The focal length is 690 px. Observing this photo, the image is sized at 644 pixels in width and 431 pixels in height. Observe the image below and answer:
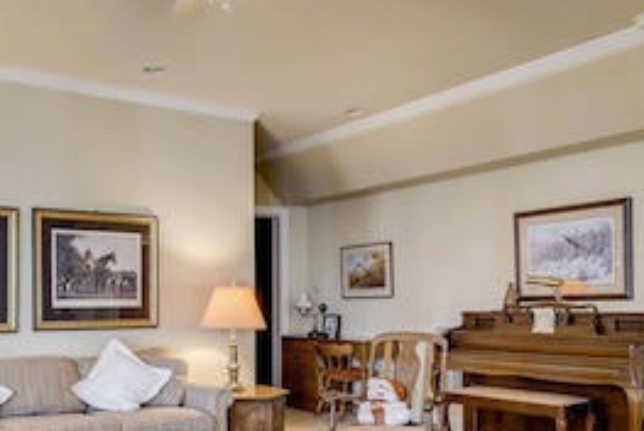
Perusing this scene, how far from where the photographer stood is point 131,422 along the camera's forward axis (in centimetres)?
379

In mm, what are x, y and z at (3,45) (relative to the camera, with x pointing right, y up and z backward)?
(-1890, 992, -4018)

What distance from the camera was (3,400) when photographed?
3.72 m

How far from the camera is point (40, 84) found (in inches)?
180

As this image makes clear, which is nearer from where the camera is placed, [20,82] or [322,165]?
[20,82]

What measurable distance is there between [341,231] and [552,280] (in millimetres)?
2662

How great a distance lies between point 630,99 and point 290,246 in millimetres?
3876

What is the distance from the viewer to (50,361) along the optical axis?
413cm

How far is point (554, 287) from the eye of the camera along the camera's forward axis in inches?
210

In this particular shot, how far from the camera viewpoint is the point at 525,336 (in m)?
5.02

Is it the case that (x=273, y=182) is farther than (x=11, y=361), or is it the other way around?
(x=273, y=182)

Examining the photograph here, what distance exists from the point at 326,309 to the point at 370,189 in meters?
1.43

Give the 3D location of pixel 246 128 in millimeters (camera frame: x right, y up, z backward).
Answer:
(-646, 668, -5681)

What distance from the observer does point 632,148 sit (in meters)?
5.24

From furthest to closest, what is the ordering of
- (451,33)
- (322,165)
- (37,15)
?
(322,165), (451,33), (37,15)

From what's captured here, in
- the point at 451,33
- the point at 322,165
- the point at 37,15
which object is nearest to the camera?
the point at 37,15

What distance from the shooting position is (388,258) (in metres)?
6.86

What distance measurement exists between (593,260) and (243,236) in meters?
2.57

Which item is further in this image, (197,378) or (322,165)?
(322,165)

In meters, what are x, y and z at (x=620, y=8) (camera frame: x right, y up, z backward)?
(1.53, 1.05, -4.16)

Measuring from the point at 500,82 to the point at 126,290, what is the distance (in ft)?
9.84

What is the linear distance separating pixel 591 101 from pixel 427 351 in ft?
6.53

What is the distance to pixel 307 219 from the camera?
787cm
